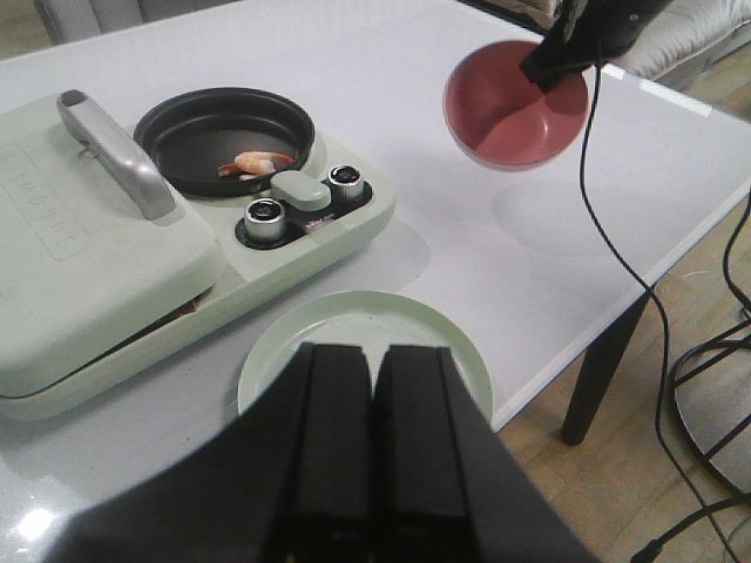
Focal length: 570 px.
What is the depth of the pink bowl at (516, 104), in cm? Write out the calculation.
True size ≈ 12.4 cm
Edge pixels: (457, 67), (567, 145)
Size in pixels = √((567 - 457)² + (145 - 67)²) = 135 px
Depth = focal length × true size / size in pixels = 570 × 12.4 / 135 = 52.4 cm
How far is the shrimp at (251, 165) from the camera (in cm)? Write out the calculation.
True size ≈ 6.3 cm
Edge pixels: (221, 165), (289, 165)
Size in pixels = 289 - 221 = 68 px
Depth = focal length × true size / size in pixels = 570 × 6.3 / 68 = 52.8 cm
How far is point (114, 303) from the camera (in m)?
0.367
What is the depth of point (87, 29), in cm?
119.6
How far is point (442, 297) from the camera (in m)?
0.518
